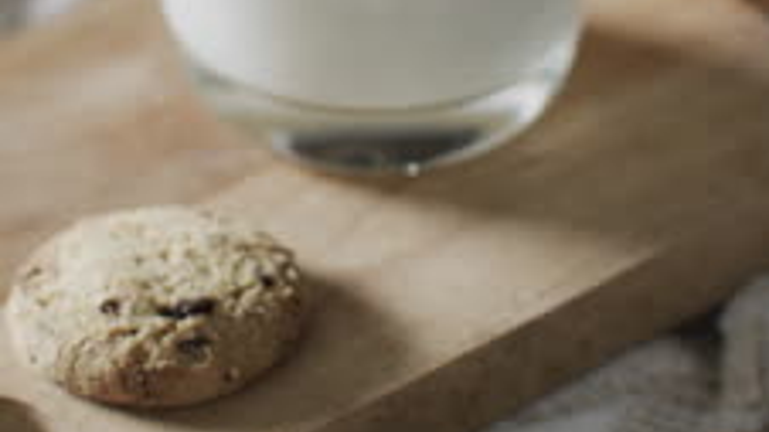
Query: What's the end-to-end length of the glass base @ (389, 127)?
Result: 6.1 cm
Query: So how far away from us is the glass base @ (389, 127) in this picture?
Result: 69.8 cm
